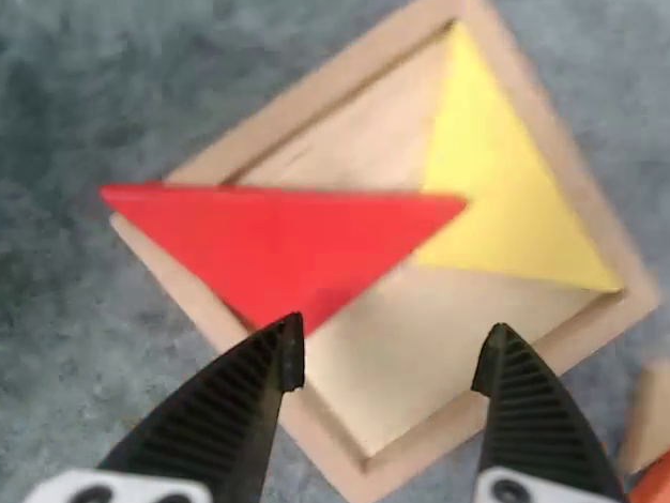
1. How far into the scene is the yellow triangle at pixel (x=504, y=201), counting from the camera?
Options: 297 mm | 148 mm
148 mm
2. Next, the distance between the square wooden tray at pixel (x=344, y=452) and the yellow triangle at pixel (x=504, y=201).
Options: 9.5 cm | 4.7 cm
9.5 cm
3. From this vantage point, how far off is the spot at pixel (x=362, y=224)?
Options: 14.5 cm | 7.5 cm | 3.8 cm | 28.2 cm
14.5 cm
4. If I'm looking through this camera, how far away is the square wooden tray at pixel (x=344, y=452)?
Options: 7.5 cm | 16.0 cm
16.0 cm
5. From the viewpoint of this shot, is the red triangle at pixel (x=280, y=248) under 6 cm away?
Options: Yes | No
No
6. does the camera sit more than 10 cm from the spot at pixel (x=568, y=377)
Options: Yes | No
Yes
